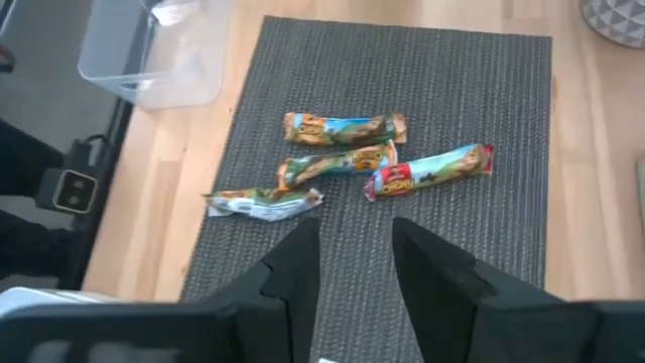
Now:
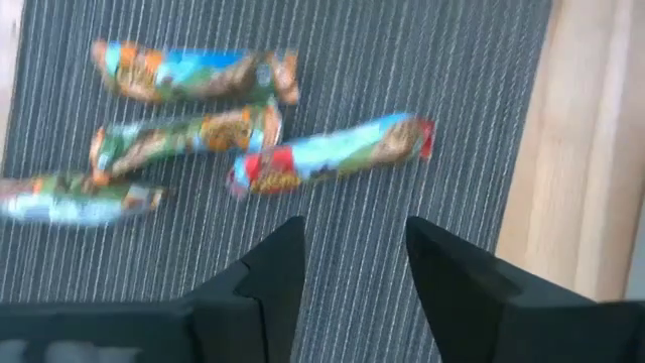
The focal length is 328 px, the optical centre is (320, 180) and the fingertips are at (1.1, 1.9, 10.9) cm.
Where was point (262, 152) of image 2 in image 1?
[390, 167]
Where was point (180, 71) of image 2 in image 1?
[338, 125]
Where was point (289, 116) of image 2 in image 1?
[399, 151]
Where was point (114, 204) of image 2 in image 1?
[294, 201]
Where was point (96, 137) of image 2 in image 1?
[283, 164]
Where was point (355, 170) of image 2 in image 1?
[447, 178]
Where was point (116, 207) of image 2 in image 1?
[297, 202]
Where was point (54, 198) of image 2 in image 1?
[255, 200]
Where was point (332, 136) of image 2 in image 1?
[429, 158]
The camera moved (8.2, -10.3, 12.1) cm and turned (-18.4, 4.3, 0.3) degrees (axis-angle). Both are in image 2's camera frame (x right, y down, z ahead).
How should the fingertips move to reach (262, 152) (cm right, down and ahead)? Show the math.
Same point in image 1: (390, 167)
Lens distortion: small
Without the rotation = (390, 167) rotated by (18.4, -4.3, -0.3) degrees = (368, 57)
Parallax in x = 368 − 262 = 106 px
Pixels from centre = 368 − 320 = 48 px
Depth = (focal length × move right − pixels from centre × move ahead) ÷ parallax = (328 × 8.2 − 48 × 12.1) ÷ 106 = (2689.6 − 580.8) ÷ 106 = 2108.8 ÷ 106 = 19.9 cm
Right of the camera = (x − centre x) × depth ÷ focal length = (262 − 320) × 19.9 ÷ 328 = -3.5 cm
Down from the camera = (y − centre y) × depth ÷ focal length = (152 − 180) × 19.9 ÷ 328 = -1.7 cm
Offset = (right, down, depth) − fingertips = (-3.5, -1.7, 19.9) − (1.1, 1.9, 10.9) = (-4.6, -3.6, 9.0) cm
Between the fingers? no
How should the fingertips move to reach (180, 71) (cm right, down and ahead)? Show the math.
Same point in image 1: (338, 125)
Lens distortion: small
Without the rotation = (338, 125) rotated by (18.4, -4.3, -0.3) degrees = (313, 6)
Parallax in x = 313 − 180 = 133 px
Pixels from centre = 313 − 320 = -7 px
Depth = (focal length × move right − pixels from centre × move ahead) ÷ parallax = (328 × 8.2 − (-7) × 12.1) ÷ 133 = (2689.6 − (-84.7)) ÷ 133 = 2774.3 ÷ 133 = 20.9 cm
Right of the camera = (x − centre x) × depth ÷ focal length = (180 − 320) × 20.9 ÷ 328 = -8.9 cm
Down from the camera = (y − centre y) × depth ÷ focal length = (71 − 180) × 20.9 ÷ 328 = -6.9 cm
Offset = (right, down, depth) − fingertips = (-8.9, -6.9, 20.9) − (1.1, 1.9, 10.9) = (-10.0, -8.8, 10.0) cm
Between the fingers? no
